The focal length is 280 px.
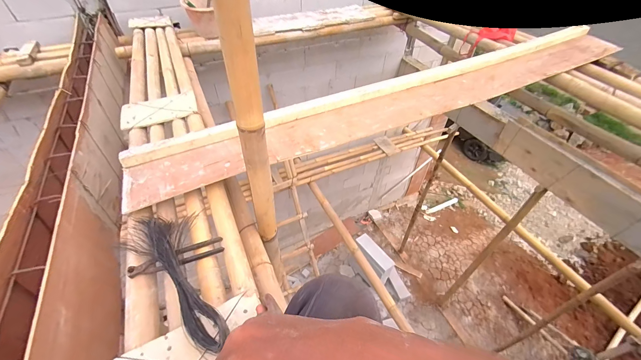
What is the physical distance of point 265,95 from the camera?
2.71 m

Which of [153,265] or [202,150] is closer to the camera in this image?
[153,265]

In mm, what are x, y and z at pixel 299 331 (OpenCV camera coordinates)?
(-15, 103, 191)

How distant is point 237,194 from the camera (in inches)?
41.34

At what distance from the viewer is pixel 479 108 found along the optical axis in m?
2.54

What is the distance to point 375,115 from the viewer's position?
3.553 feet

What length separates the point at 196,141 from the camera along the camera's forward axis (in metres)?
0.96

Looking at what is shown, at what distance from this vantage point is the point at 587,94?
4.157 feet

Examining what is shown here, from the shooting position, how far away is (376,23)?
2.23m

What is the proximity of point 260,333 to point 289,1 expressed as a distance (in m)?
2.62

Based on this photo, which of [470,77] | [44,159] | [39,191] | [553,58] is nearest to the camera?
[39,191]

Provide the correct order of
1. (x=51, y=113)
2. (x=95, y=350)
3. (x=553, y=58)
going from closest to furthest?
1. (x=95, y=350)
2. (x=51, y=113)
3. (x=553, y=58)

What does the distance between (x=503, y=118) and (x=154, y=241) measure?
8.732ft

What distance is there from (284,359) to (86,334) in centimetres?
76.2

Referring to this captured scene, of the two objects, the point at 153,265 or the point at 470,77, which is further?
the point at 470,77

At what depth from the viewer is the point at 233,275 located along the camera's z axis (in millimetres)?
682

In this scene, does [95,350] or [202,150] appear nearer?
[95,350]

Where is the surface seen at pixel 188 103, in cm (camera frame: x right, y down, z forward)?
(-55.2, -31.9, 117.6)

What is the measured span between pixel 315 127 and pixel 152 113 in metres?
0.68

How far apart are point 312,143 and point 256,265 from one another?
440mm

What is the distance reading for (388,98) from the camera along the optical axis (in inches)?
45.82

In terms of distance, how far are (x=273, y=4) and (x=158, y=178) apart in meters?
1.97

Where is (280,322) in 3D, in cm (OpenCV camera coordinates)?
(-2.8, 10.0, 19.7)
